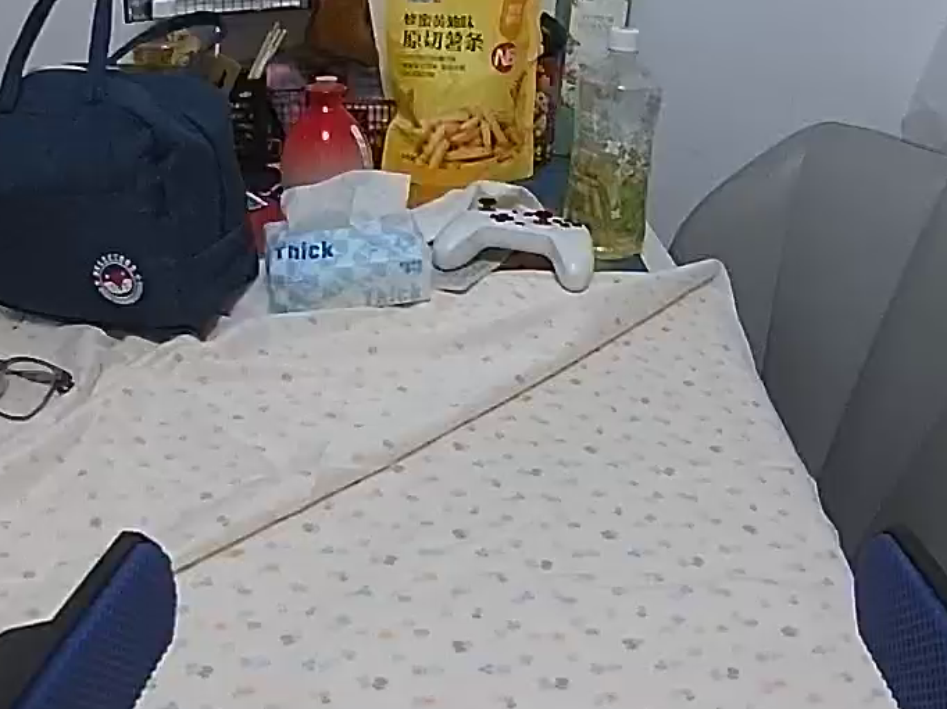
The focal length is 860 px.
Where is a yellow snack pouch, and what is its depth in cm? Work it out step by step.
Location: (460, 20)
Endpoints: (383, 74), (534, 85)
Size in pixels = √((534 − 383)² + (85 − 74)²) = 151 px
True size ≈ 18.3 cm
Depth = focal length × true size / size in pixels = 860 × 18.3 / 151 = 104.2 cm
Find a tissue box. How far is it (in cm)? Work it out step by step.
Location: (360, 264)
Endpoints: (265, 271), (428, 256)
Size in pixels = √((428 − 265)² + (271 − 256)²) = 164 px
True size ≈ 13.7 cm
Depth = focal length × true size / size in pixels = 860 × 13.7 / 164 = 71.8 cm
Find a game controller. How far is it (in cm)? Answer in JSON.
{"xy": [492, 226], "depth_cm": 81.4}
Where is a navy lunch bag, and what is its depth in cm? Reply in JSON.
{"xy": [106, 182], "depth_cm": 58.1}
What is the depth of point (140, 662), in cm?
9.7
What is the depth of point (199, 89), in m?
0.67
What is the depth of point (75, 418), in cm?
52.4
